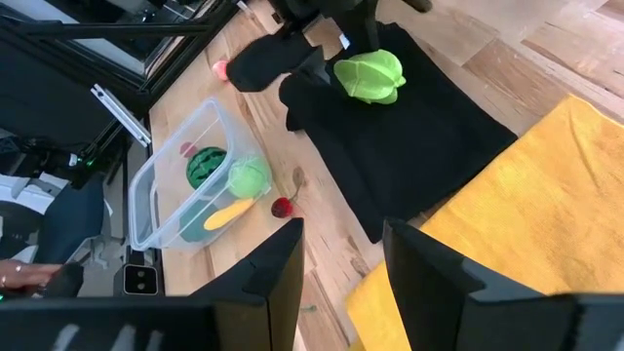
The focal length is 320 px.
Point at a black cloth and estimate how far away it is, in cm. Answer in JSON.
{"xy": [406, 149], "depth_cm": 28.3}
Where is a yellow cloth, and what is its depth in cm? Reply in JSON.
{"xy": [531, 219], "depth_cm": 21.2}
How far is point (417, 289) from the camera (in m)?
0.077
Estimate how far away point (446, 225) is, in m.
0.238
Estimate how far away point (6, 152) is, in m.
0.639
